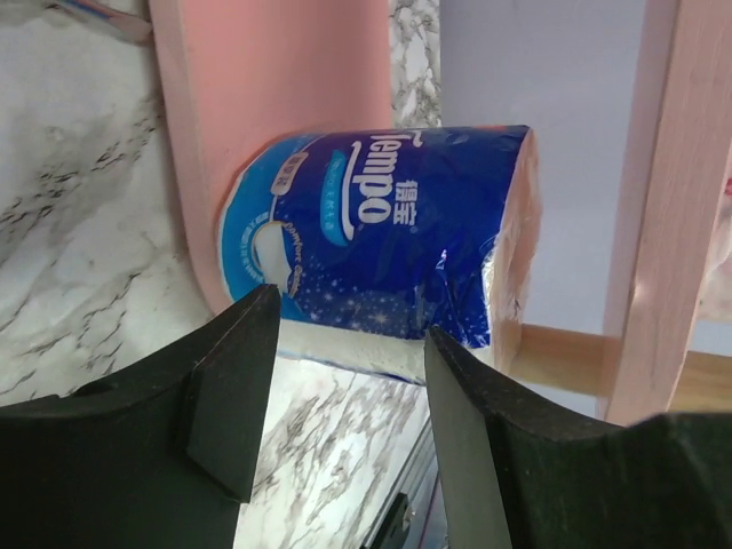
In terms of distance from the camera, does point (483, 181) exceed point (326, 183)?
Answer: No
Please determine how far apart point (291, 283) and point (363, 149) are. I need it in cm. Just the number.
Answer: 5.8
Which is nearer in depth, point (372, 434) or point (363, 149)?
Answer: point (363, 149)
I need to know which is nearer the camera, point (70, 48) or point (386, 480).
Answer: point (70, 48)
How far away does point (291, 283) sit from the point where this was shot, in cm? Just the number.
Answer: 16.7
